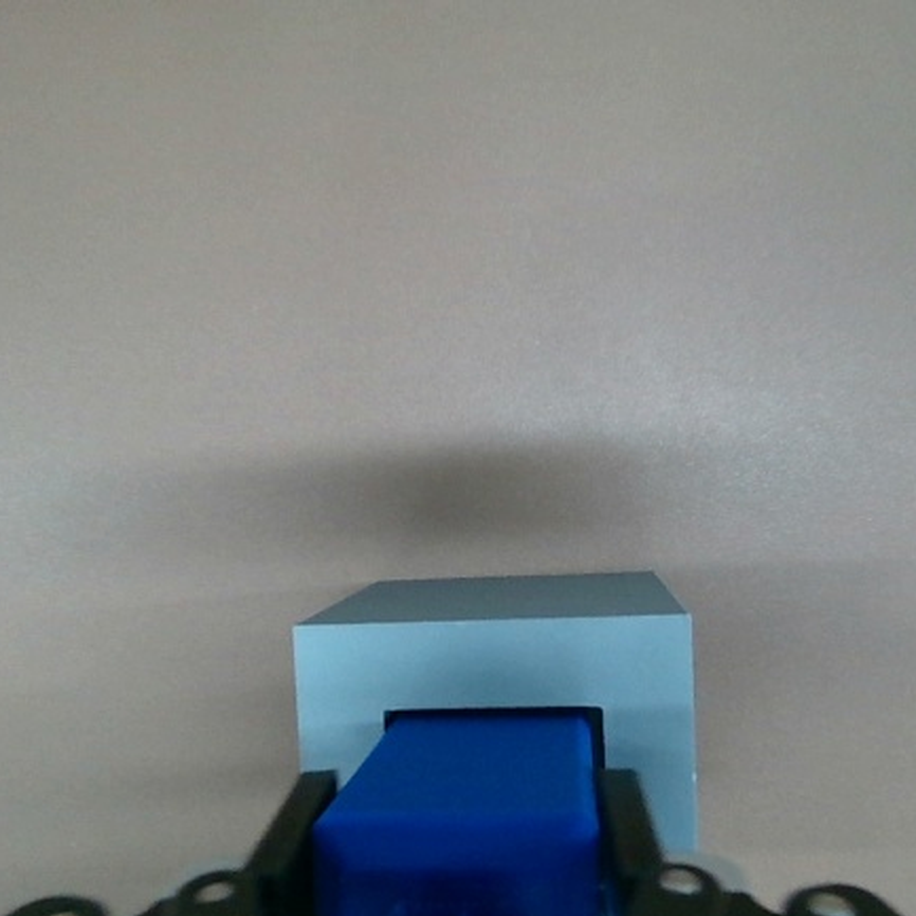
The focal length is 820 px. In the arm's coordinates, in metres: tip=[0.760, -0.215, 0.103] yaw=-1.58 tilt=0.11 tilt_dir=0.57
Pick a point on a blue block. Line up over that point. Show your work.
Blue block: at (455, 857)
Spot straight below the gripper: (474, 788)
Gap right in the picture ~ 0.001 m
Gap up in the picture ~ 0.000 m
Picture right, in the arm's axes = (cos(yaw), sin(yaw)) = (cos(-1.58), sin(-1.58)) = (-0.009, -1.000)
Picture up, in the arm's axes = (-sin(yaw), cos(yaw)) = (1.000, -0.009)
Move = gap right * picture right + gap up * picture up = 0.001 * (-0.009, -1.000) + 0.000 * (1.000, -0.009) = (0.000, -0.001) m
Goal = tip + move = (0.760, -0.215) + (0.000, -0.001) = (0.760, -0.216) m
Distance to move = sqrt(0.000**2 + (-0.001)**2) = 0.001 m
Lined up before the move (within 0.02 m)? 0.001 < 0.02, so yes
